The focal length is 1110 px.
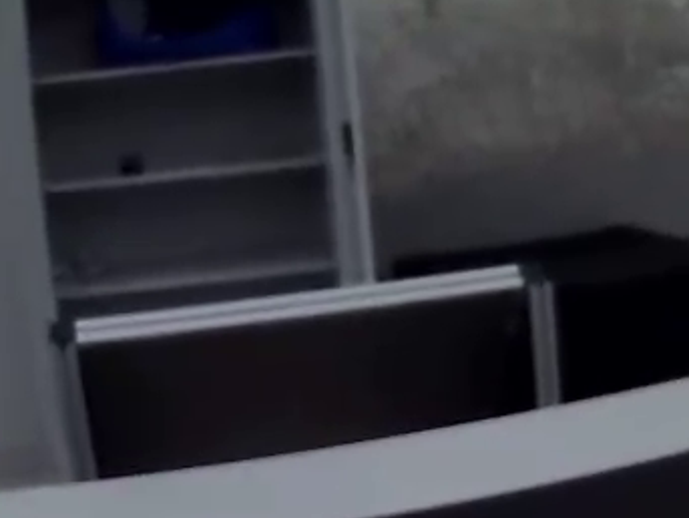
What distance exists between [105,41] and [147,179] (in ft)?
1.72

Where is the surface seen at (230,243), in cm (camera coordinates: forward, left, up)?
(411.2, 42.5, 5.5)

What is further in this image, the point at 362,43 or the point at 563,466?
the point at 362,43

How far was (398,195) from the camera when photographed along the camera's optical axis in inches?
172.61

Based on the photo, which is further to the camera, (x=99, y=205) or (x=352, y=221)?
(x=99, y=205)

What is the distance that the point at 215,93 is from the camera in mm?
4014

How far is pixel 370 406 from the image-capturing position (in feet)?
5.82

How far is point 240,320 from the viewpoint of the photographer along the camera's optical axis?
1722 mm

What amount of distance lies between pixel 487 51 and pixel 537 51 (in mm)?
217

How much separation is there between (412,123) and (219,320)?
8.983 feet

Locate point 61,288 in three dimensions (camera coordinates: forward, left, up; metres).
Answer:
(3.946, 1.037, -0.112)

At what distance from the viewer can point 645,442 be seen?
1.06m

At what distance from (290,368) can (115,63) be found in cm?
236.1

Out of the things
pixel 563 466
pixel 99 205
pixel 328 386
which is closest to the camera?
pixel 563 466

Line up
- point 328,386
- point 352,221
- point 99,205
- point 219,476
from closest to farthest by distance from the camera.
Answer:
point 219,476
point 328,386
point 352,221
point 99,205

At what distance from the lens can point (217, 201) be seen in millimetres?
4081

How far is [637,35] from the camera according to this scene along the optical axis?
4464mm

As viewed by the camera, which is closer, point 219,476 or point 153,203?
point 219,476

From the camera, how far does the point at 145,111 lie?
397.8 cm

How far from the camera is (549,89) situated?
4428 millimetres

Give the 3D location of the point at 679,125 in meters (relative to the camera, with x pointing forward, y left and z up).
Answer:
(4.570, -1.444, 0.568)

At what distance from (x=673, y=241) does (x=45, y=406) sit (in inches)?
94.02

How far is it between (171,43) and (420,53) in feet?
3.44
